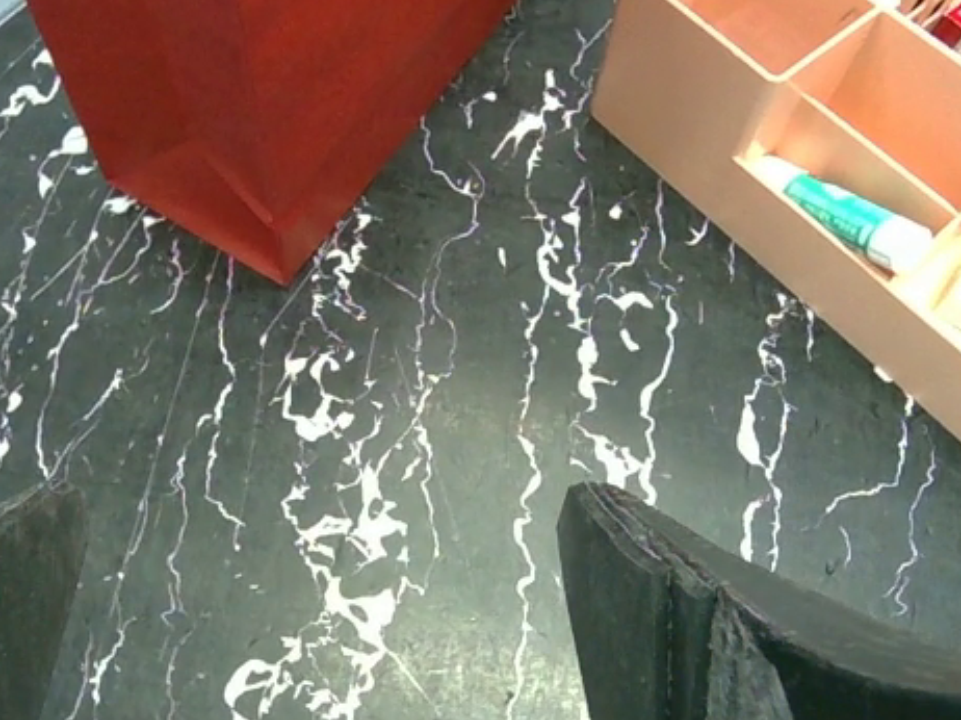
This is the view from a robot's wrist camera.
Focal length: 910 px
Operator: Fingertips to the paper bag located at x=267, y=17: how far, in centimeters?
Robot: 18.5 cm
